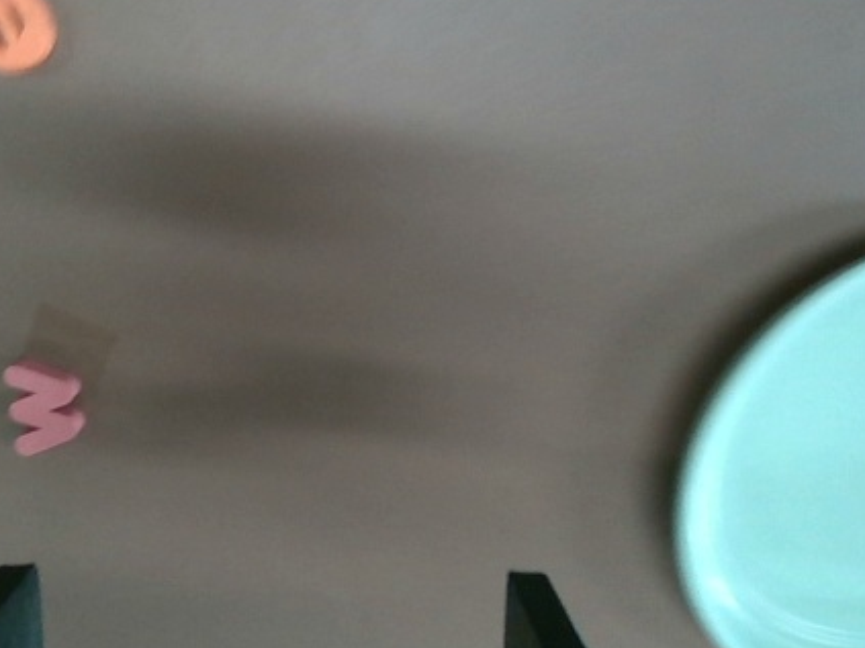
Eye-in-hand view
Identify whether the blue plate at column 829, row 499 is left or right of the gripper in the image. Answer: right
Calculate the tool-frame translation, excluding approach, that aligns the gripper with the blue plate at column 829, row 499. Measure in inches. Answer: 7.9 right and 1.2 down
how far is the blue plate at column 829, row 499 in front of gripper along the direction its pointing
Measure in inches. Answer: 5.1
